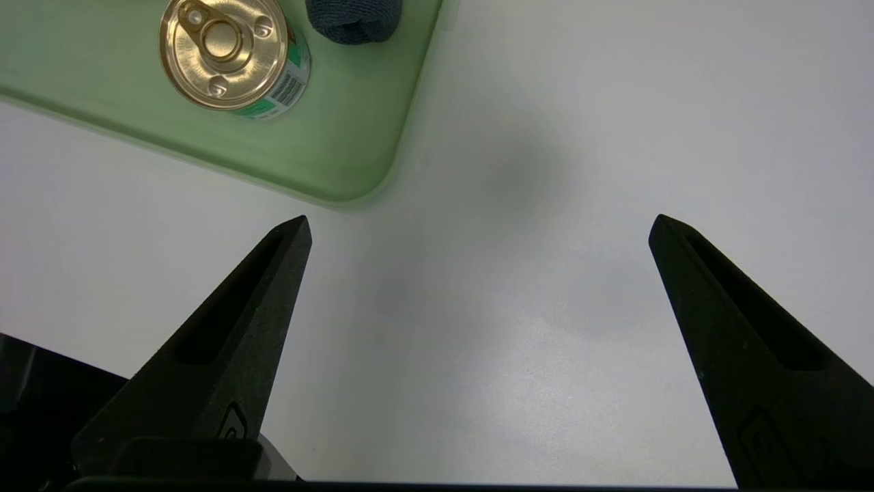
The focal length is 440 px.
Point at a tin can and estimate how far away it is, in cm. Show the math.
Location: (235, 53)
Endpoints: (162, 59), (308, 59)
Apparent size = 308 - 162 = 146 px
Physical size ≈ 7.0 cm
Distance = focal length * physical size / apparent size = 440 * 7.0 / 146 = 21.1 cm
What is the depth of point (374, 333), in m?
0.254
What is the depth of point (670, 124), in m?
0.233
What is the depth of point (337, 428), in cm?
25.9
